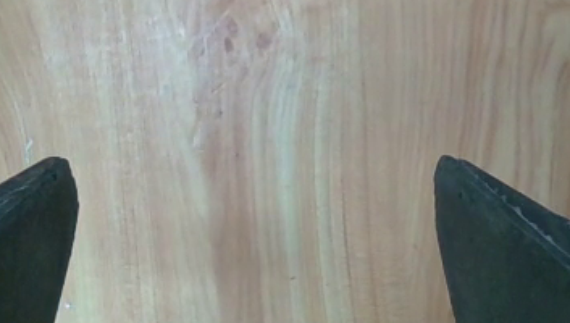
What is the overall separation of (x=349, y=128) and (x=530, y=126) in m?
0.055

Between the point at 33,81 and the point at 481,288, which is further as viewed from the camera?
the point at 33,81

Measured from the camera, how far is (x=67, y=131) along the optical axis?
0.225 metres

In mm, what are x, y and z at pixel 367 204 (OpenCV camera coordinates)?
(25, 13, 217)

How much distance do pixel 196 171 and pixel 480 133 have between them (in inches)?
3.51

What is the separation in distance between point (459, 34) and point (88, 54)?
0.120 m

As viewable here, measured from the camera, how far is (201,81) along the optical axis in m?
0.222

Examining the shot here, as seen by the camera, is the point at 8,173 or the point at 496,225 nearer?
the point at 496,225

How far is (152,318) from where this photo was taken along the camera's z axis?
0.222 m

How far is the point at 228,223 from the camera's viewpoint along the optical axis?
0.723 ft

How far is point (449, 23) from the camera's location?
21.5cm

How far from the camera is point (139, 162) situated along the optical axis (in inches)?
8.78

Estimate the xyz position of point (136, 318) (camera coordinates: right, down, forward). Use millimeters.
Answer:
(-47, 49, 223)

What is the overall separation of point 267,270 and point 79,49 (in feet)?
0.310

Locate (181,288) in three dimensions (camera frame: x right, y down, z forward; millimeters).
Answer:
(-33, 39, 221)

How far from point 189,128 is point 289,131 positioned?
0.032 m

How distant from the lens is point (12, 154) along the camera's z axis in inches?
8.93

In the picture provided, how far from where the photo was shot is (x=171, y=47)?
0.730 ft

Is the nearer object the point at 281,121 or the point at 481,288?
the point at 481,288

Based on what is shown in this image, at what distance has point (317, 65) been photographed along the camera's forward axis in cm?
21.9
